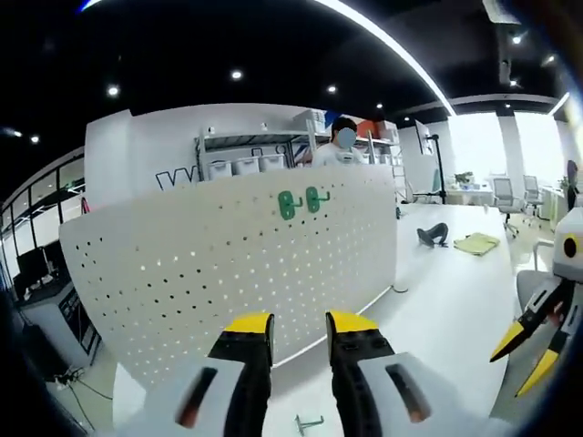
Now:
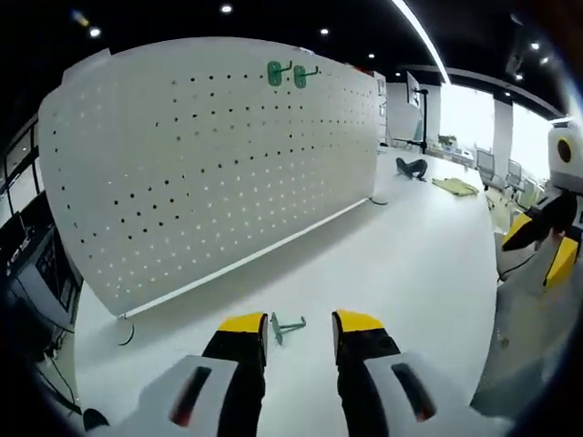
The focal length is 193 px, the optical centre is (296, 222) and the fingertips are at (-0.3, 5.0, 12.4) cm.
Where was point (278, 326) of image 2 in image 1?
[300, 423]
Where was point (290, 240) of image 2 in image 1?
[312, 346]
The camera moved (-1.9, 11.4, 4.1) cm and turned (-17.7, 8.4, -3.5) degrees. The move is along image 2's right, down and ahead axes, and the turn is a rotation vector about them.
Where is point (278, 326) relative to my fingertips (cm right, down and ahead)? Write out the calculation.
In image 1: (300, 423)
Lens distortion: too large to triangulate
Estimated depth ≈ 21.0 cm
Right of the camera ≈ -2.2 cm
Down from the camera ≈ 12.5 cm
From the fingertips = (right, down, depth) − fingertips = (-2.2, 12.5, 21.0) − (-0.3, 5.0, 12.4) = (-1.9, 7.5, 8.6) cm
Between the fingers? no
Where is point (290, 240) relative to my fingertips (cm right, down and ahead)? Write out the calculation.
In image 1: (312, 346)
Lens distortion: too large to triangulate
Estimated depth ≈ 39.3 cm
Right of the camera = (x − centre x) × depth / focal length = (290 − 296) × 39.3 / 193 = -1.2 cm
Down from the camera = (y − centre y) × depth / focal length = (240 − 222) × 39.3 / 193 = 3.7 cm
From the fingertips = (right, down, depth) − fingertips = (-1.2, 3.7, 39.3) − (-0.3, 5.0, 12.4) = (-0.9, -1.3, 26.9) cm
Between the fingers? no
